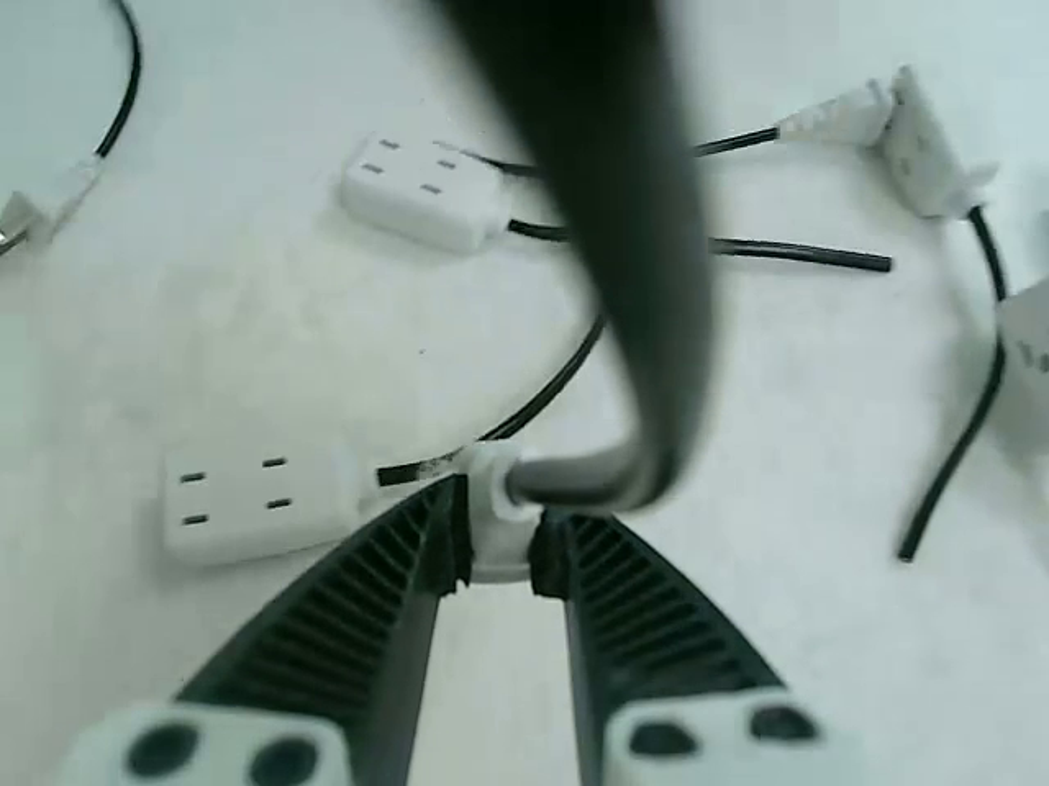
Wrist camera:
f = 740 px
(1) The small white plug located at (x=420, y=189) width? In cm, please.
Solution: 3.3cm
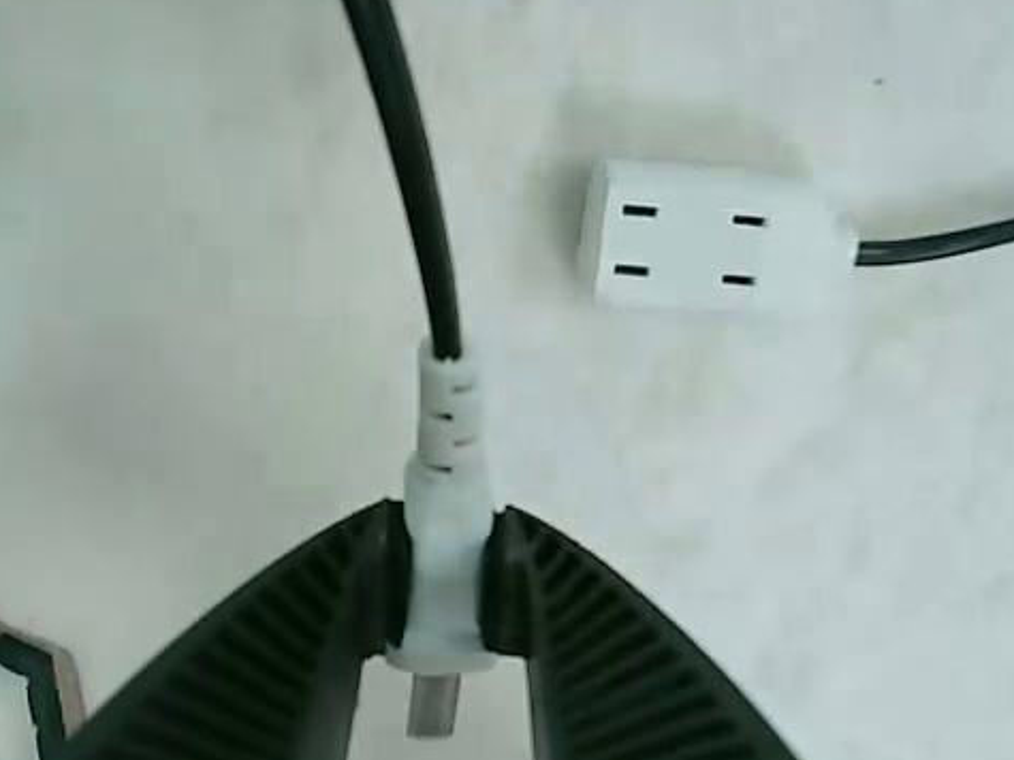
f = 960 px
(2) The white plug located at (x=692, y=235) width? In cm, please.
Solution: 2.9cm
